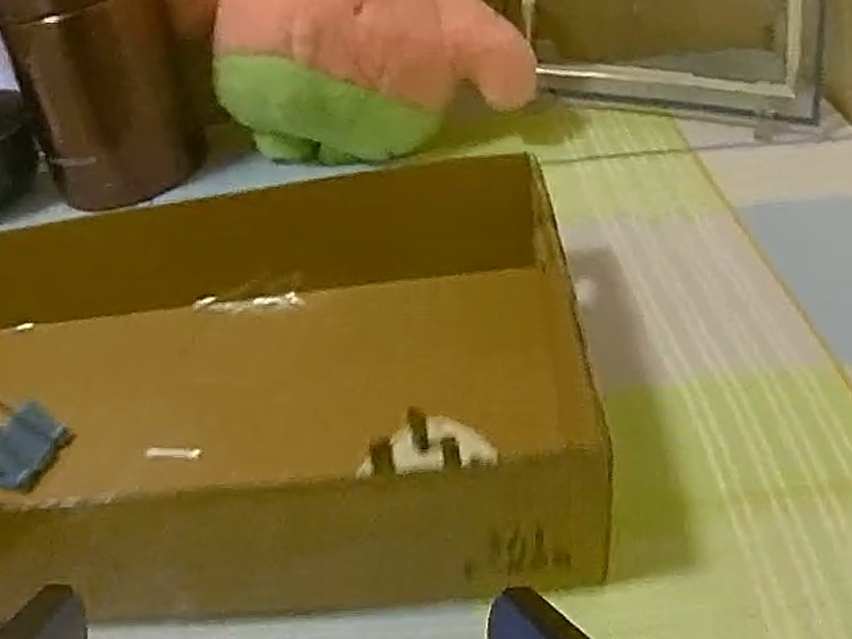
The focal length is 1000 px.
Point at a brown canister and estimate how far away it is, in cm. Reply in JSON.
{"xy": [80, 4], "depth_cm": 57.5}
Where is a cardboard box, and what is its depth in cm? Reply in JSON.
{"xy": [227, 357], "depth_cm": 48.0}
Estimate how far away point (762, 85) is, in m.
0.548
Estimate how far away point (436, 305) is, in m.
0.479
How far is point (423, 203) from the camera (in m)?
0.476
